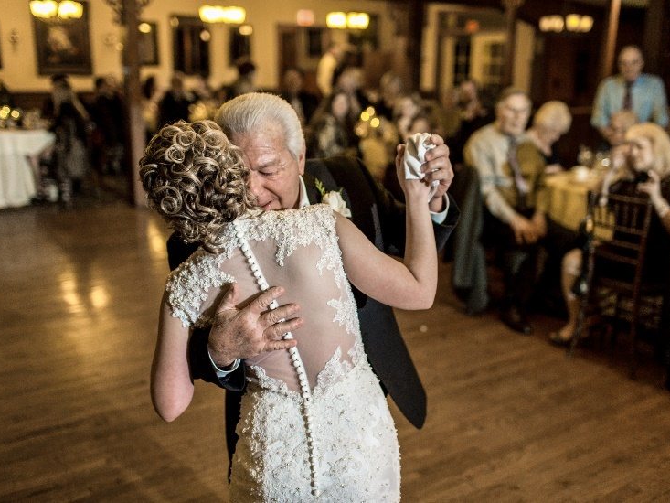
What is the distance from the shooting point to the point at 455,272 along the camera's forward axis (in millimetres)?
4144

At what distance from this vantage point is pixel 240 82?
25.4ft

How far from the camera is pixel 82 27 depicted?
11558 millimetres

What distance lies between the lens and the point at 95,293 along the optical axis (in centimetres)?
457

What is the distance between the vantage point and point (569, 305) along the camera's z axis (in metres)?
3.81

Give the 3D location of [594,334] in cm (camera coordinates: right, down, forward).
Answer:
(150, 48, 393)

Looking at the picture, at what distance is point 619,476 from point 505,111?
224 centimetres

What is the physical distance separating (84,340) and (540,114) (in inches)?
121

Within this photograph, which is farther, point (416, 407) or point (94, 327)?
point (94, 327)

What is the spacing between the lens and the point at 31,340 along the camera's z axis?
3.78 metres

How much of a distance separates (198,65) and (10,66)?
3216mm

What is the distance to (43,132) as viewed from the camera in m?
7.55

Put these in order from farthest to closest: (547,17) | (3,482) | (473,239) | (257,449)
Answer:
1. (547,17)
2. (473,239)
3. (3,482)
4. (257,449)

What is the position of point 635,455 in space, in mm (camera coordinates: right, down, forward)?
(1168, 794, 2633)

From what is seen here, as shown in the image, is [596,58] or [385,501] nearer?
[385,501]

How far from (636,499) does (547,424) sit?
0.56 m

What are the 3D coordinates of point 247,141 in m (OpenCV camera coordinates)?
(-0.18, -0.22, 1.39)

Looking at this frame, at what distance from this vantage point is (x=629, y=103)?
5.54 m

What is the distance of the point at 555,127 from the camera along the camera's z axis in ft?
14.2

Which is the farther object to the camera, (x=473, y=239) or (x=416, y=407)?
(x=473, y=239)

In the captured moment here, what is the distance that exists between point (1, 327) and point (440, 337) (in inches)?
98.6

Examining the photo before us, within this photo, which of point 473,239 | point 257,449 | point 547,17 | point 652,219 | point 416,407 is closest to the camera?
point 257,449

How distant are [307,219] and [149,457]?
178cm
